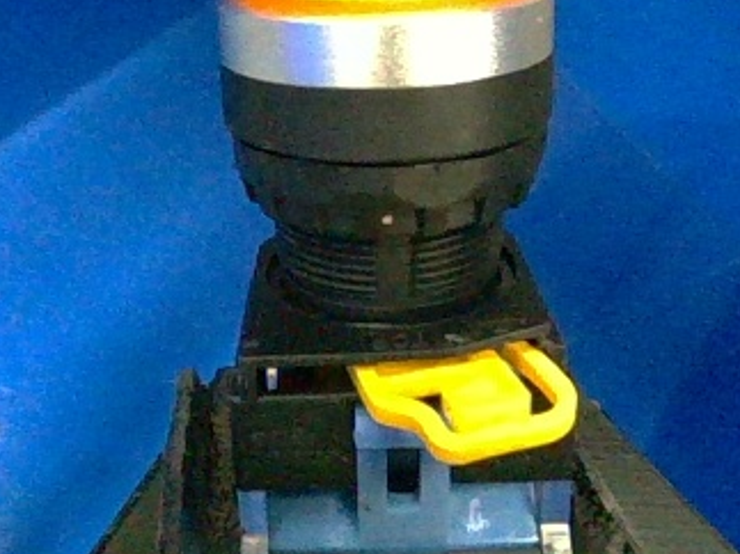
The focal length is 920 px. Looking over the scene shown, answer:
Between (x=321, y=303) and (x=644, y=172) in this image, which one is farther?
(x=644, y=172)

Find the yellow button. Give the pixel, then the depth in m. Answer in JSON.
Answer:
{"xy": [383, 72], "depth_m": 0.069}

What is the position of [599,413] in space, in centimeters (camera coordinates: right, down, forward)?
(2.2, 1.3, 8.9)

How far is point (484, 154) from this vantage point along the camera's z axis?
0.248 ft

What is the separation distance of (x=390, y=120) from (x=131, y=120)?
330mm

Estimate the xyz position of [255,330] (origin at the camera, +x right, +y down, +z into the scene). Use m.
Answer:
(-0.011, 0.005, 0.084)

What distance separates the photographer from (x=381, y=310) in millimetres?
82

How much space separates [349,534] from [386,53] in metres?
0.044

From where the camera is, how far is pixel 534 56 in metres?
0.075

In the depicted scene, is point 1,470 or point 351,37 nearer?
point 351,37

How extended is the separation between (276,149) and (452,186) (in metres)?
0.015

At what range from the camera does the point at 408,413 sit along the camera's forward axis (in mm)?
76

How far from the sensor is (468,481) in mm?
83

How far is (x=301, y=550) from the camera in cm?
8.5

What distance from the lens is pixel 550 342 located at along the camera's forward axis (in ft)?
0.272

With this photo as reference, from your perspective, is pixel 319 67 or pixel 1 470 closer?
pixel 319 67

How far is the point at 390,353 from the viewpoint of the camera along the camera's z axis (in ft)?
0.261
